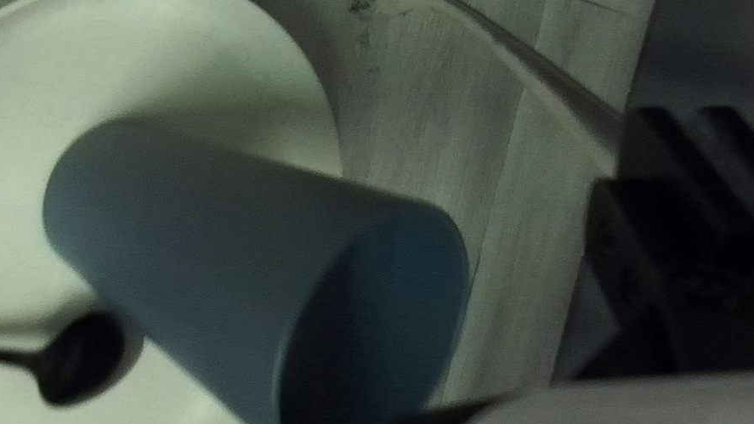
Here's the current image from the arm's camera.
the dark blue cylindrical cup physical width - 0.076 m.
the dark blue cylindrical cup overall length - 0.153 m.
